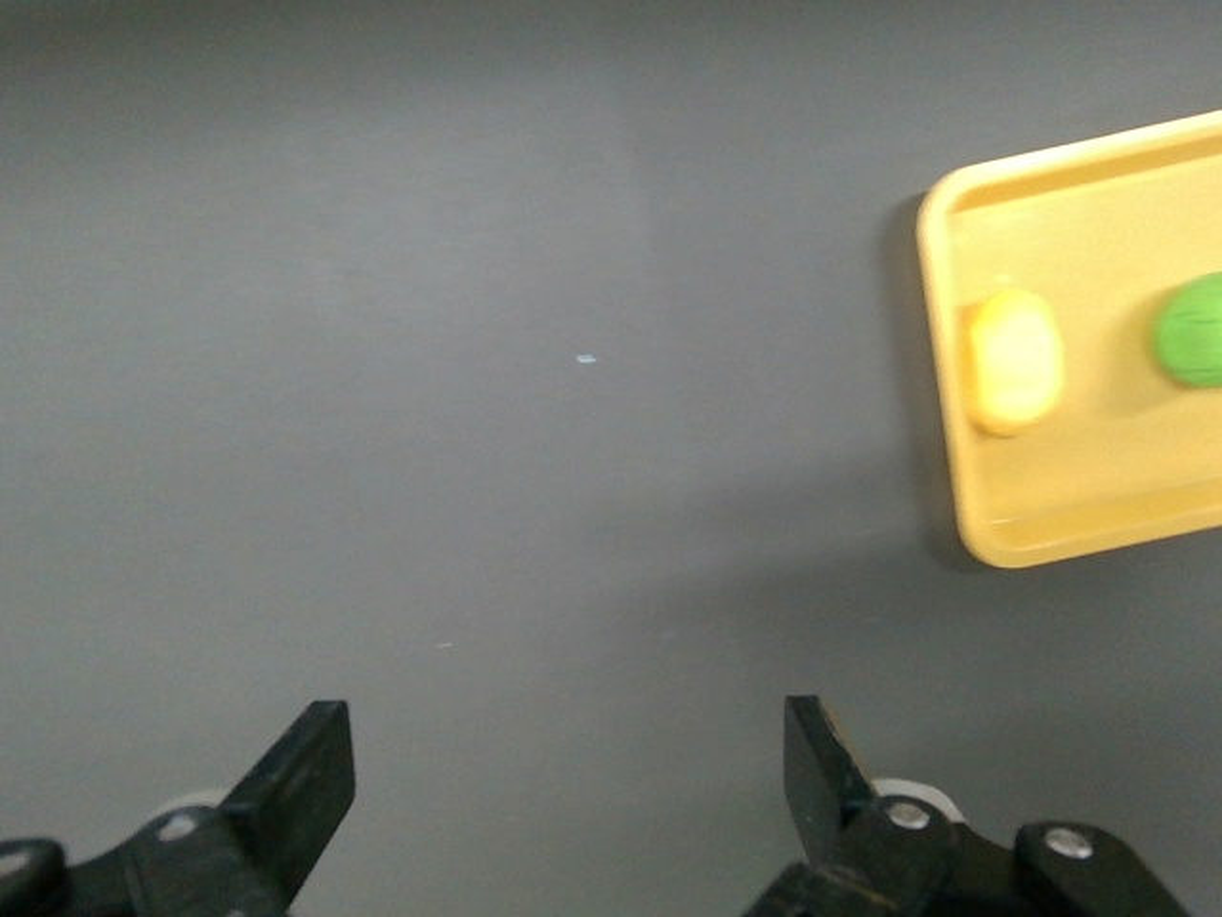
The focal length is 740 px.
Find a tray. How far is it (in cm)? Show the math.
Location: (1100, 224)
Endpoints: (1065, 145), (1121, 545)
Apparent size = sqrt((1121 - 1065)^2 + (545 - 145)^2) = 404 px
Physical size ≈ 26.8 cm
Depth = focal length * physical size / apparent size = 740 * 26.8 / 404 = 49.1 cm
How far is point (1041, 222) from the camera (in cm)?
48.5
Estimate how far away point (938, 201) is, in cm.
45.8
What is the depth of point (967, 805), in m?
0.56
